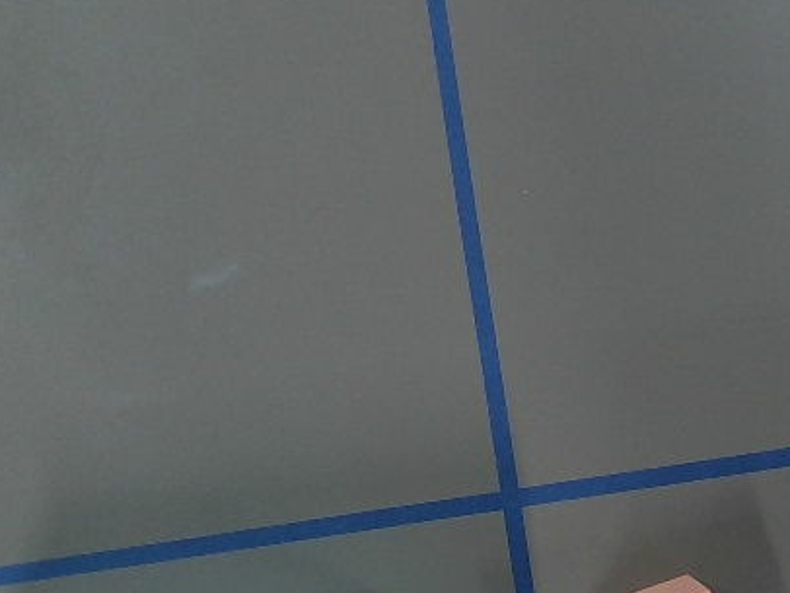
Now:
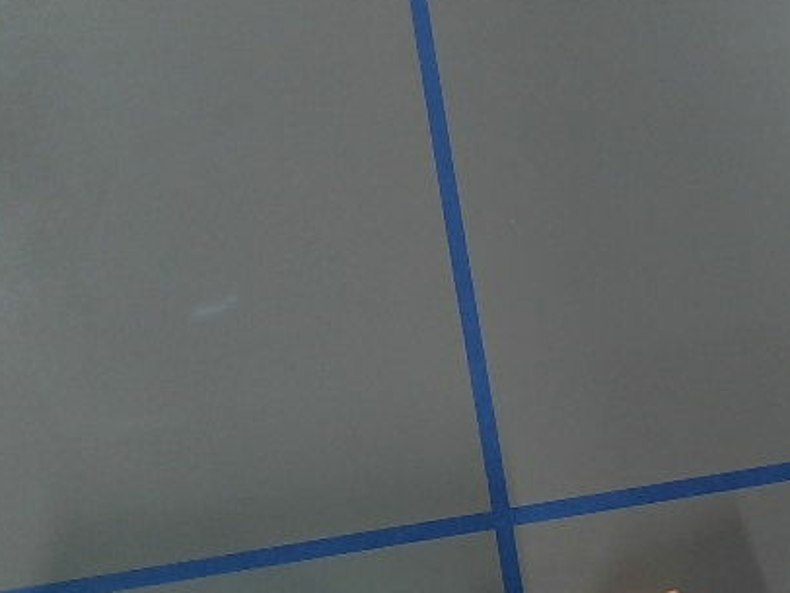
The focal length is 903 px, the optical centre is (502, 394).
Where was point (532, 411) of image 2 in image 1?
[542, 388]
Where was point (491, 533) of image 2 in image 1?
[499, 514]
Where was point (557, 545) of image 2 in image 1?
[567, 527]
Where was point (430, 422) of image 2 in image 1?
[438, 399]
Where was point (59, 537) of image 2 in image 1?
[52, 513]
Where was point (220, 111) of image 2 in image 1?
[221, 71]
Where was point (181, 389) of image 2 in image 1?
[179, 361]
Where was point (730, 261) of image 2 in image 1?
[750, 235]
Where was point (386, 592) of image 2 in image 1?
[390, 573]
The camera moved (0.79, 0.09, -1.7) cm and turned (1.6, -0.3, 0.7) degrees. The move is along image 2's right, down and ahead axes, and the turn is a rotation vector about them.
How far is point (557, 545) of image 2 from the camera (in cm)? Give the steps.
In image 1: (567, 527)
Lens distortion: small
Corrected for the turn = (567, 527) rotated by (-1.6, 0.3, -0.7) degrees = (574, 552)
Disparity in x = 574 - 557 = 17 px
Pixels from centre = 574 - 502 = 72 px
Depth = (focal length * move right - pixels from centre * move ahead) / disparity = (903 * 0.79 - 72 * (-1.7)) / 17 = (713.37 - (-122.4)) / 17 = 835.77 / 17 = 49.2 cm
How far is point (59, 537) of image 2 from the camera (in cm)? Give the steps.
In image 1: (52, 513)
Lens distortion: small
Corrected for the turn = (52, 513) rotated by (-1.6, 0.3, -0.7) degrees = (58, 544)
Disparity in y = 544 - 537 = 7 px, too small to triangulate
Estimated depth ≈ 50.0 cm
